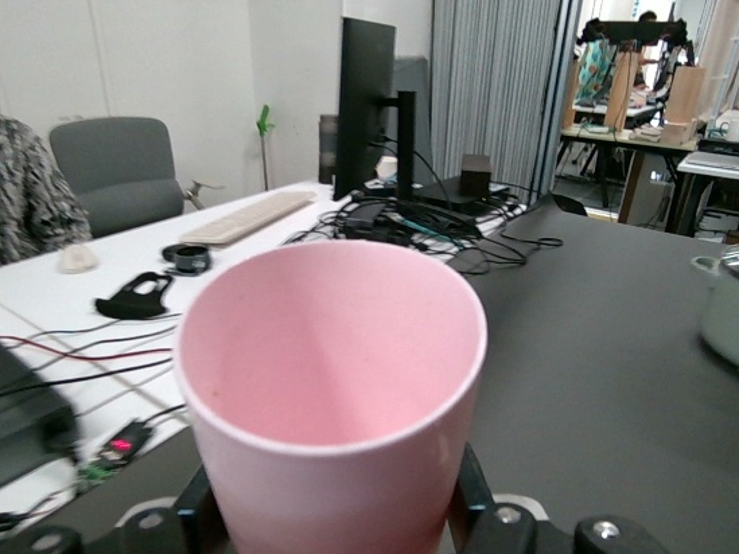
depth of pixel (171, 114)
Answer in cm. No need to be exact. 238
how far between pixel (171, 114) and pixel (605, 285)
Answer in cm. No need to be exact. 207
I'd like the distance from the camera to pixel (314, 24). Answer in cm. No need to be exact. 239
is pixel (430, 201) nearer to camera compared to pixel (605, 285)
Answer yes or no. No.
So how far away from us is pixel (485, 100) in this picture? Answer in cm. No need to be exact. 258
